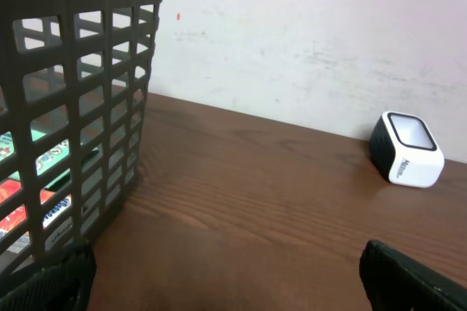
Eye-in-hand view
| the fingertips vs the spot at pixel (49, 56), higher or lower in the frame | lower |
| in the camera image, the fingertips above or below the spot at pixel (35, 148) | below |
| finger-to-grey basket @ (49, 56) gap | 0.117 meters |
